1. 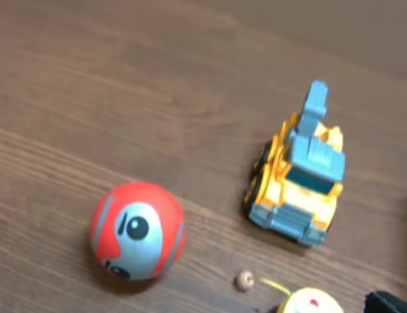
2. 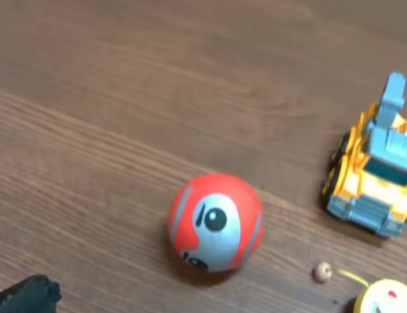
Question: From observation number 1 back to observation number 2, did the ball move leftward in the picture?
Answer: no

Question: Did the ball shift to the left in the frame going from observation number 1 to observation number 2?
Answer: no

